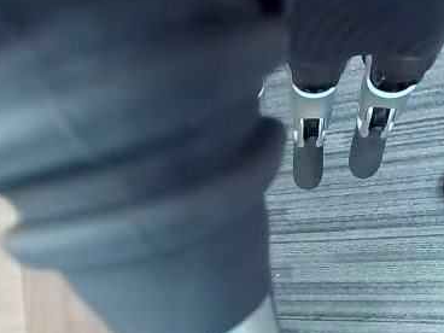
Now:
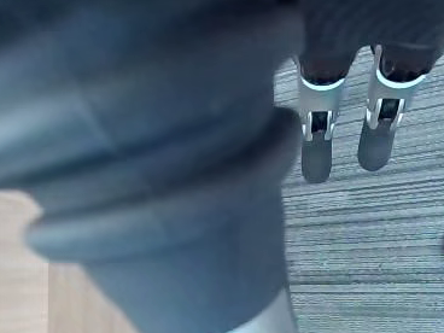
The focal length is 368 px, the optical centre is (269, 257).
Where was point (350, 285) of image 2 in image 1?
[345, 231]
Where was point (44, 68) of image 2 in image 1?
on the gripper
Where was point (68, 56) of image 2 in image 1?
on the gripper
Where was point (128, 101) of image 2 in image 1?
on the gripper
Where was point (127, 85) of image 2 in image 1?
on the gripper
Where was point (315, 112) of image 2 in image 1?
on the gripper
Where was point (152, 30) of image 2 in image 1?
on the gripper
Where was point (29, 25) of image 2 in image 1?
on the gripper
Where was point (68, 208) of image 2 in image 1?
on the gripper
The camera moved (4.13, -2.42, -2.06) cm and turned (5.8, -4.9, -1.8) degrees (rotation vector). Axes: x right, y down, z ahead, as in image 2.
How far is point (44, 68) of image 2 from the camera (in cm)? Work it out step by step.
Match in image 1: it moves with the camera, so can't triangulate
Estimated depth: about 4.0 cm
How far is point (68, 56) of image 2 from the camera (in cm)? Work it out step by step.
Match in image 1: it moves with the camera, so can't triangulate
Estimated depth: about 4.0 cm
